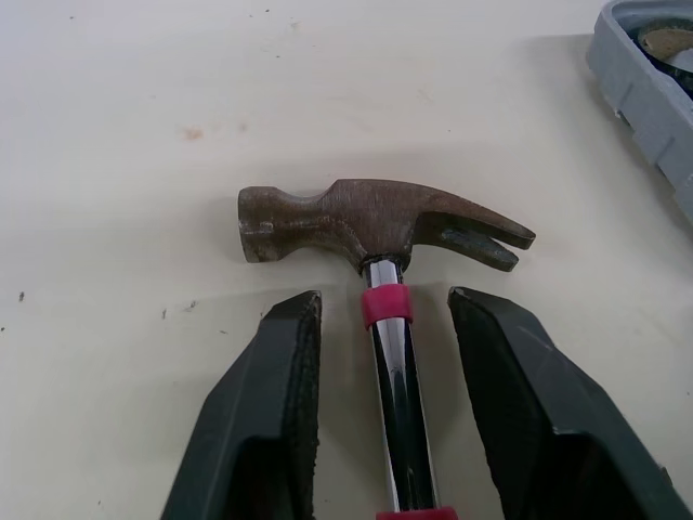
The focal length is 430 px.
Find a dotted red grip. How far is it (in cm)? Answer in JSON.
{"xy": [383, 302], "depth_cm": 9.3}
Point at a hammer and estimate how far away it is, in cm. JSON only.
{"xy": [369, 221], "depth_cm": 10.2}
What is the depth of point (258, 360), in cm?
7.1
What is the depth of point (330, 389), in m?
0.10
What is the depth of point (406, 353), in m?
0.09
